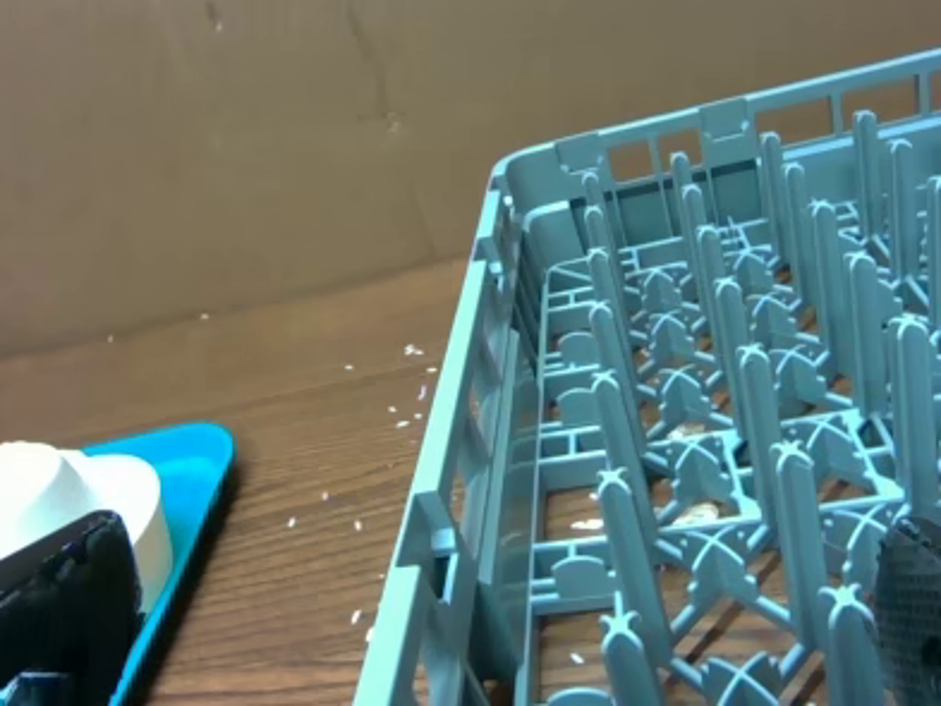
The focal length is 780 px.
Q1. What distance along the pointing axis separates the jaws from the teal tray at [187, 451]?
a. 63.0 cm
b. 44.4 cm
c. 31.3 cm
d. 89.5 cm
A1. c

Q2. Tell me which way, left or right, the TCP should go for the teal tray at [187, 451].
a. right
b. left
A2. b

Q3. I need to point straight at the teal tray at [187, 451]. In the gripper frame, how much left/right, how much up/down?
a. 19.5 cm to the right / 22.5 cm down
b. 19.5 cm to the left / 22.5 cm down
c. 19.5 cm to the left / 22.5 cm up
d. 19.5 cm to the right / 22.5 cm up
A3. b

